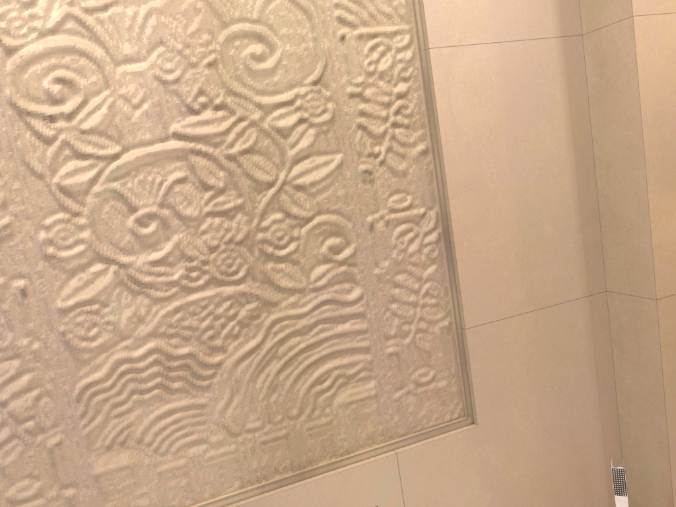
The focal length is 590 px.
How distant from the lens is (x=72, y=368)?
1.11m

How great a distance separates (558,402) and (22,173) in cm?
131

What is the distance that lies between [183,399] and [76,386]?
20cm

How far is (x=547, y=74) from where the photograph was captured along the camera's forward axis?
139cm

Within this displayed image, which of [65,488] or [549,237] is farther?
[549,237]

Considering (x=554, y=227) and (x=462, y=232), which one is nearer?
(x=462, y=232)

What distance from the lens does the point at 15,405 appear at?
1.08 metres

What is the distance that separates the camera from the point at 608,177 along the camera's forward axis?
4.68 ft

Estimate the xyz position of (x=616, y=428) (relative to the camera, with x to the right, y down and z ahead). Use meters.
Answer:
(0.74, 0.46, 1.55)

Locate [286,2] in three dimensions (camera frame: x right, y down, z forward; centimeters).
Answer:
(-11, -51, 120)

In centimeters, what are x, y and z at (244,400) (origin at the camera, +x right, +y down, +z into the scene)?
(-20, 31, 123)

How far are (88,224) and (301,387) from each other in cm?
55

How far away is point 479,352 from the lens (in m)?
1.39

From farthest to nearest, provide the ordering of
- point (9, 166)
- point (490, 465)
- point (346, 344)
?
point (490, 465), point (346, 344), point (9, 166)

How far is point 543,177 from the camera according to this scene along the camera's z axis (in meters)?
1.41

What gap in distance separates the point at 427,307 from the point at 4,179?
90cm

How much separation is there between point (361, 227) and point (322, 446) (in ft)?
1.62

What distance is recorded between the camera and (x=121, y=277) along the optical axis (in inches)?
44.3

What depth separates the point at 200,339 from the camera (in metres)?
1.19

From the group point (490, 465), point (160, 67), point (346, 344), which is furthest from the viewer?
point (490, 465)

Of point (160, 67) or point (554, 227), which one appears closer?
point (160, 67)

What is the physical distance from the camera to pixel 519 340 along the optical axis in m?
1.42

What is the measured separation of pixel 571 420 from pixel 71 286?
122 cm
